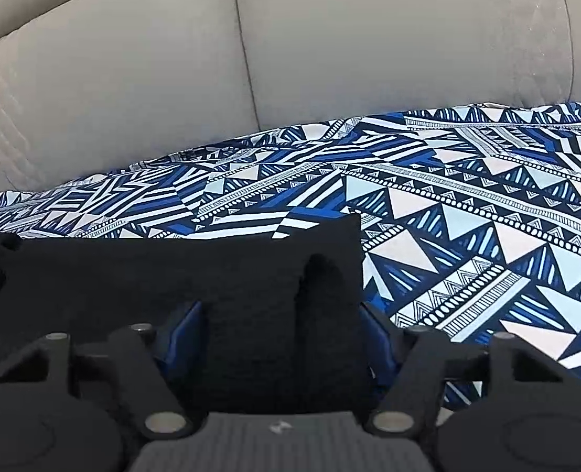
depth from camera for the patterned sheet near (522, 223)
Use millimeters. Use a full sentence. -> The patterned sheet near (522, 223) has a depth from the camera of 181 millimeters.
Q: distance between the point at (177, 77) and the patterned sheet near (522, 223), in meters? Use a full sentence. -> The distance from the point at (177, 77) to the patterned sheet near (522, 223) is 0.344 meters.
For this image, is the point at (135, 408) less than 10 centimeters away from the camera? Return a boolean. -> true
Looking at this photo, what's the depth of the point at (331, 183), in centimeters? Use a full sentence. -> The camera is separated from the point at (331, 183) by 25.3 centimeters.
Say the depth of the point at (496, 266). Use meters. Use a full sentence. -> From the lens, the point at (496, 266) is about 0.163 meters away.
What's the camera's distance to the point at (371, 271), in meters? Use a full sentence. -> Along the camera's viewing axis, the point at (371, 271) is 0.177 meters out.
